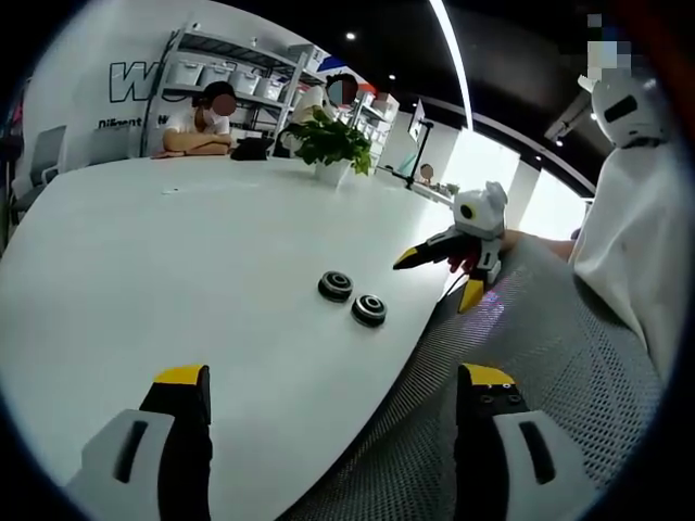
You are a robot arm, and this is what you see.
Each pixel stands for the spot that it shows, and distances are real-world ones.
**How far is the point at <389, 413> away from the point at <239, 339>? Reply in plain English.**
Best guess: 0.159 meters.

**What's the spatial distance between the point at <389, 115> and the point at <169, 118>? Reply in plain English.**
They're about 4.444 meters apart.

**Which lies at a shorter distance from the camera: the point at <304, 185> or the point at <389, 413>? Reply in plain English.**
The point at <389, 413> is nearer the lens.

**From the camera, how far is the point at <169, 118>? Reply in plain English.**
It's roughly 0.757 meters from the lens.

